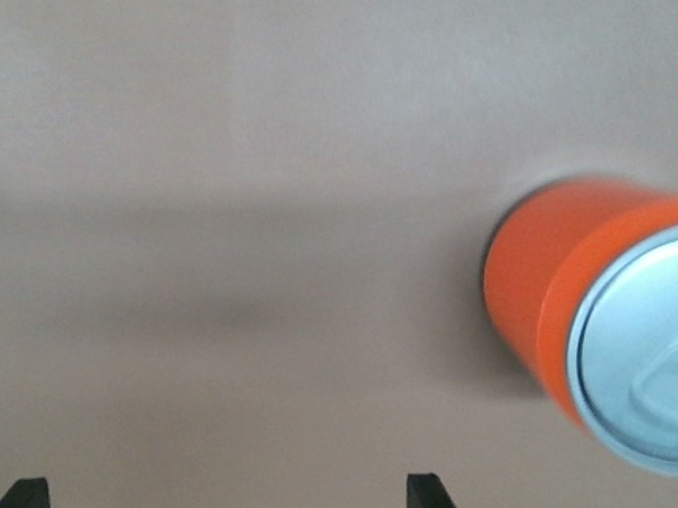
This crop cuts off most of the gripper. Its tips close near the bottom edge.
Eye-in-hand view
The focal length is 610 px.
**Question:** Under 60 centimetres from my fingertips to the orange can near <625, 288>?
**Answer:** Yes.

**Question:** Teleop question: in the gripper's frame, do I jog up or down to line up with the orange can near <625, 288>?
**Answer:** Up.

